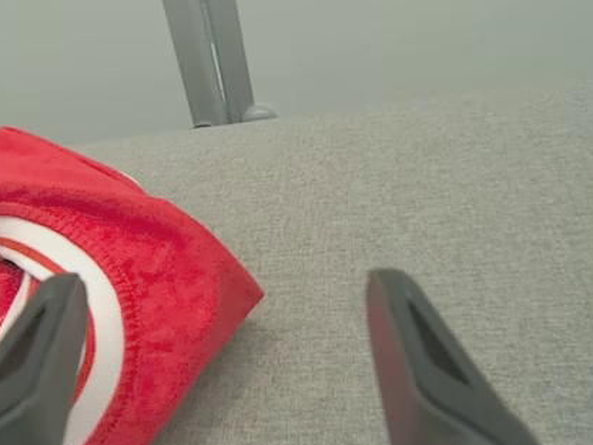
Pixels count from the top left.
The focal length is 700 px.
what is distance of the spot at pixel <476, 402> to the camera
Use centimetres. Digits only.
8.6
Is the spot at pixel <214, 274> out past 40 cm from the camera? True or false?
false
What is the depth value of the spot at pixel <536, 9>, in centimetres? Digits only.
65.0
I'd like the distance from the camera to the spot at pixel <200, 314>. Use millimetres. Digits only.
211
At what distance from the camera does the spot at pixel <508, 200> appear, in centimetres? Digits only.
31.0
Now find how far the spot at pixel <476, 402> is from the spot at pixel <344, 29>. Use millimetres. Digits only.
611
